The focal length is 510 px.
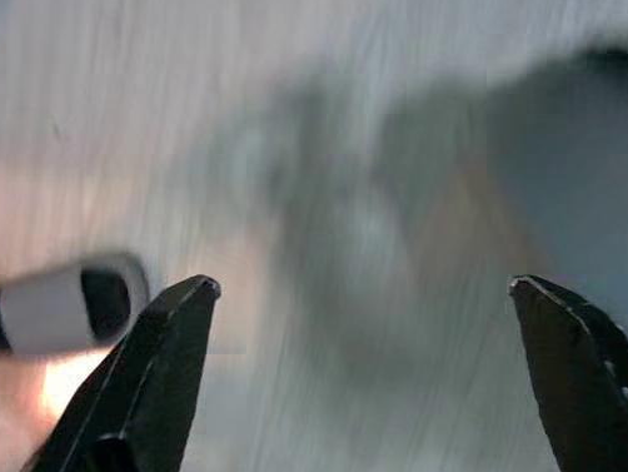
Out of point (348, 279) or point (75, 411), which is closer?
point (75, 411)

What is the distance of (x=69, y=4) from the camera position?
0.506 meters

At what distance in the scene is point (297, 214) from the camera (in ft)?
1.530

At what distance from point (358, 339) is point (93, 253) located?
28.3cm

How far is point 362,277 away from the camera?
456mm

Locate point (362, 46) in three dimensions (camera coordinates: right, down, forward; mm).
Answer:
(42, -165, 434)

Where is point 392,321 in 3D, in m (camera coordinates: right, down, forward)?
(0.070, 0.075, 0.453)

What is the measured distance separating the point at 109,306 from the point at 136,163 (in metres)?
0.140

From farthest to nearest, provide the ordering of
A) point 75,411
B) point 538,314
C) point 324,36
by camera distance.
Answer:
point 324,36, point 538,314, point 75,411

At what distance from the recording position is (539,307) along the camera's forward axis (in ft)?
0.329

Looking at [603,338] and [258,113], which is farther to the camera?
[258,113]

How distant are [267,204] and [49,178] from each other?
24.2cm

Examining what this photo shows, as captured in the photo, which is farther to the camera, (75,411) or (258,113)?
(258,113)

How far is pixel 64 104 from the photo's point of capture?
0.519 meters

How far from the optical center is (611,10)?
0.379 meters

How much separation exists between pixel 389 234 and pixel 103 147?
299 mm

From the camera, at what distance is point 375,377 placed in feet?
1.522

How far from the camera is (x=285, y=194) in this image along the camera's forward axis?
1.533 ft

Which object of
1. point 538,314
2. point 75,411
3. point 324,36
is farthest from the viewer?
point 324,36

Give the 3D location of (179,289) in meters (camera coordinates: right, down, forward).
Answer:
(-0.026, 0.010, 0.100)

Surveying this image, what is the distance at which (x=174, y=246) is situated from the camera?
0.503 meters

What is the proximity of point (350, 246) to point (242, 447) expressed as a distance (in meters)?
0.231

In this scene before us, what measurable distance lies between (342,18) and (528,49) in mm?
159
